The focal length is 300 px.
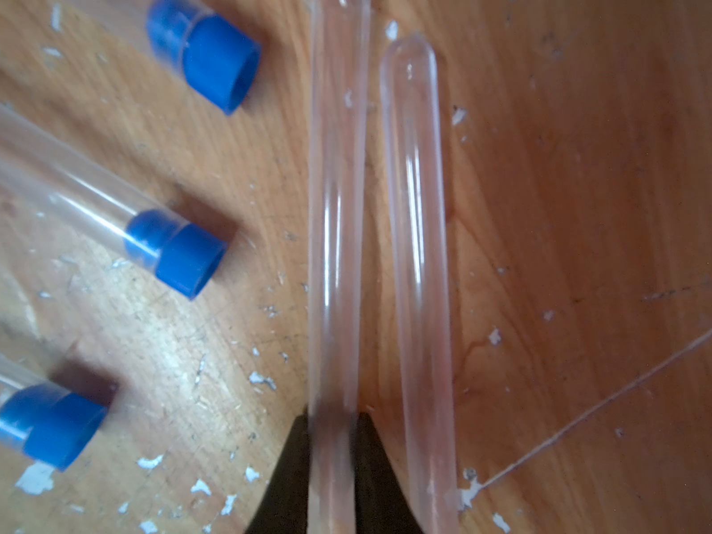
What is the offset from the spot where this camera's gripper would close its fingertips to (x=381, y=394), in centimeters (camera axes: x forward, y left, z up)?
(0.5, -1.5, 0.9)

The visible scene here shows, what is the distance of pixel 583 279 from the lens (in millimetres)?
103

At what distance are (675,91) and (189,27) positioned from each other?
5.23 inches

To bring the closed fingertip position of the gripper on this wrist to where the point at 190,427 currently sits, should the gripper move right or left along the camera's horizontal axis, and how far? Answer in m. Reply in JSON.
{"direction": "left", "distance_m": 0.047}

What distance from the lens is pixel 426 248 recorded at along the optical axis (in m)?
0.092

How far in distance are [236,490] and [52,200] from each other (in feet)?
0.330

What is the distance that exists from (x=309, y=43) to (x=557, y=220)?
0.284 ft

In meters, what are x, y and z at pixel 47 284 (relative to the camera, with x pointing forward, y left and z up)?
(0.078, 0.088, -0.005)

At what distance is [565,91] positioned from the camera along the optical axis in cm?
8.9

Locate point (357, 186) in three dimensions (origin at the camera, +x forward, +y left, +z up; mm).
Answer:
(84, 0, 21)

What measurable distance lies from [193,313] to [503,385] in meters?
0.104

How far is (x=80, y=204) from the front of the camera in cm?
7.5

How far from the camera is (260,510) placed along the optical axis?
0.202ft

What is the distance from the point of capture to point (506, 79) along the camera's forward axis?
3.36 inches

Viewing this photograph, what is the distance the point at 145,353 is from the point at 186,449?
0.110 feet

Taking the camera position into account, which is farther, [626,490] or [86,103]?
[626,490]

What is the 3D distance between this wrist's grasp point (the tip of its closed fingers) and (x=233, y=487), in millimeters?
42

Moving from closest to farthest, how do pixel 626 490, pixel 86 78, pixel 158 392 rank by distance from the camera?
1. pixel 86 78
2. pixel 158 392
3. pixel 626 490

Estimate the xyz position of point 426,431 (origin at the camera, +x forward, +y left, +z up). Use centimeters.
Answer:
(10.5, -2.3, -5.2)

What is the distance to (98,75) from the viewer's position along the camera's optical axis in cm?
6.9

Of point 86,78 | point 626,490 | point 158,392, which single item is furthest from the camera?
point 626,490

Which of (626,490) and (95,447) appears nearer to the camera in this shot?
(95,447)

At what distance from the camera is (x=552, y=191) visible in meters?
0.095

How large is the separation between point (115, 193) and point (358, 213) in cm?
6.7

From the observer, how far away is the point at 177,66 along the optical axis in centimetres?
6.5

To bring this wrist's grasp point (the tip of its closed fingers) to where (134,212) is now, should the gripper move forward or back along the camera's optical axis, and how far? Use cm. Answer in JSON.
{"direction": "back", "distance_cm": 1.9}

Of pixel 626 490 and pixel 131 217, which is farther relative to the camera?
pixel 626 490
